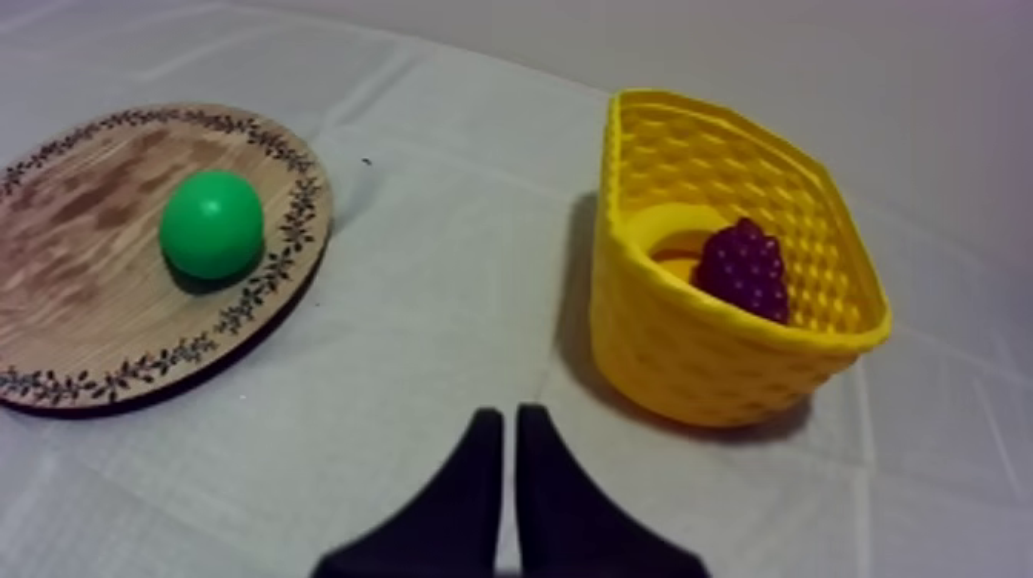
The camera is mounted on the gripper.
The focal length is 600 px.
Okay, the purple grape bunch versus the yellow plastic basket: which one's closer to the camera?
the yellow plastic basket
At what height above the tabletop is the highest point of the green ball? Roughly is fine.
about 6 centimeters
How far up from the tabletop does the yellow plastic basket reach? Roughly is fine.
about 10 centimeters
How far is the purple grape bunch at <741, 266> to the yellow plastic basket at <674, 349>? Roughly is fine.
about 12 centimeters
